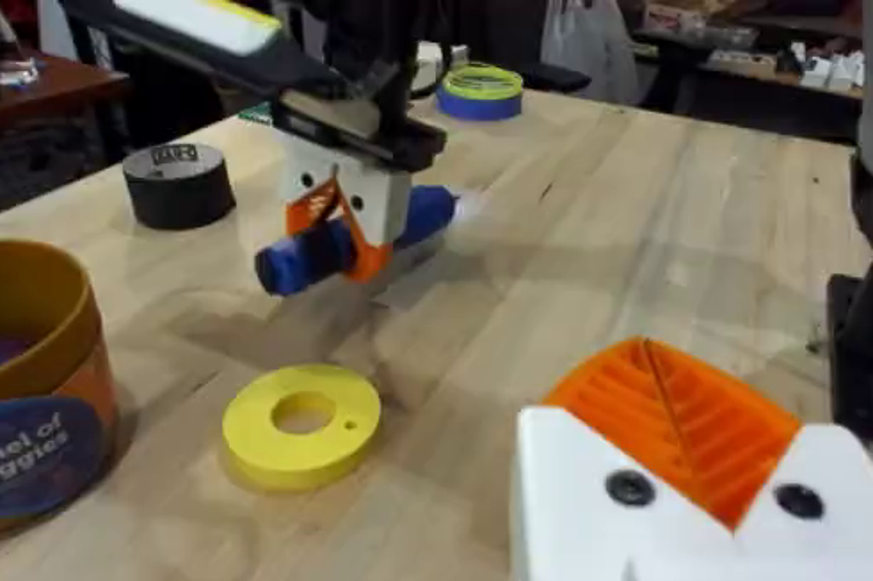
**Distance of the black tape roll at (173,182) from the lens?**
550 millimetres

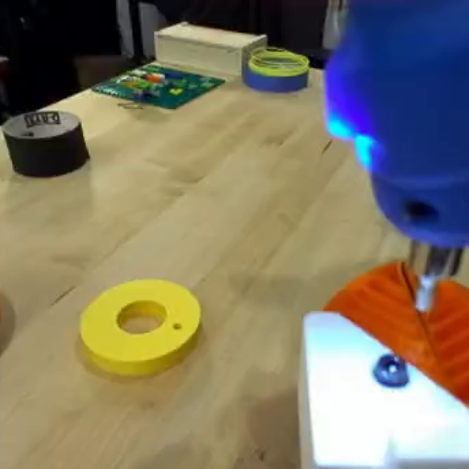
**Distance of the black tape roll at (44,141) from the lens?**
552 millimetres

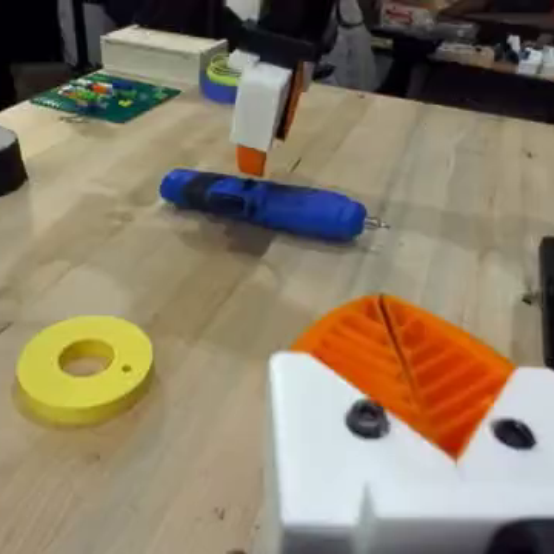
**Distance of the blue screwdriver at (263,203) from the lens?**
532 millimetres

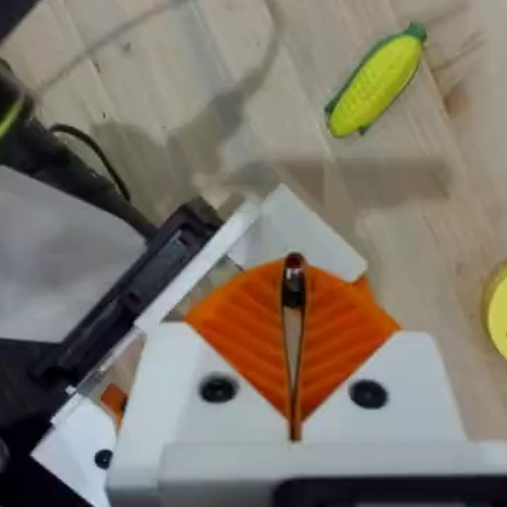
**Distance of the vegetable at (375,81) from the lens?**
360 millimetres

